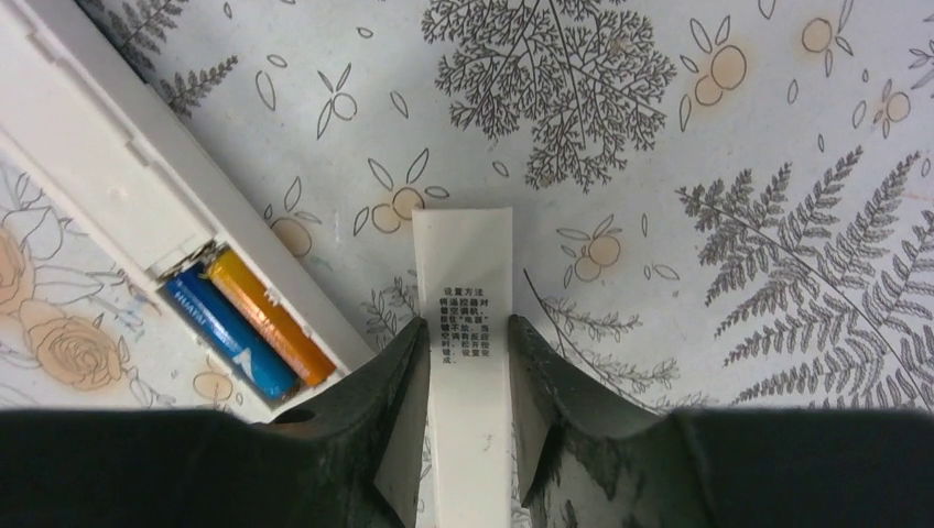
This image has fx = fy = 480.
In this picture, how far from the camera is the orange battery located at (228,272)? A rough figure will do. 12cm
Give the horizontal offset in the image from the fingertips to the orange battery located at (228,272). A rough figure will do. left by 6cm
